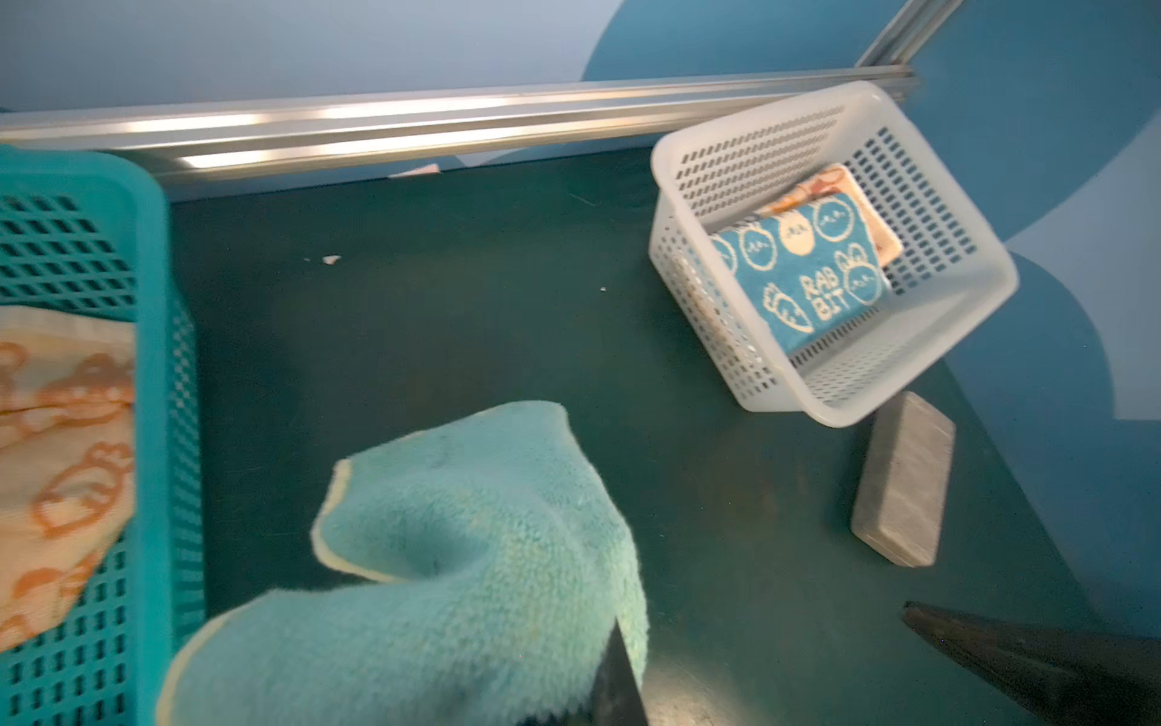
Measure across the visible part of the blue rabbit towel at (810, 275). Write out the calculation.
Real size: about 12.3 cm
Edge pixels: (779, 214), (836, 326)
Apparent size = sqrt((836 - 779)^2 + (326 - 214)^2) = 126 px
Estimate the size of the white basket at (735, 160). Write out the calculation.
Real size: about 26.2 cm
Edge pixels: (740, 113), (907, 383)
Apparent size = sqrt((907 - 740)^2 + (383 - 113)^2) = 317 px
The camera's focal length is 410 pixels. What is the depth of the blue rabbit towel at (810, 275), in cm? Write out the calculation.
Distance from the camera = focal length * real size / apparent size = 410 * 12.3 / 126 = 40.0 cm
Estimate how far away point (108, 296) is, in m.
0.258
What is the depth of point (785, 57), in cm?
45.6
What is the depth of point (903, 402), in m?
0.424
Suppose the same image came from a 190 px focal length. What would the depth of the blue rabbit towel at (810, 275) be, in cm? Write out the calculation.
Distance from the camera = focal length * real size / apparent size = 190 * 12.3 / 126 = 18.5 cm
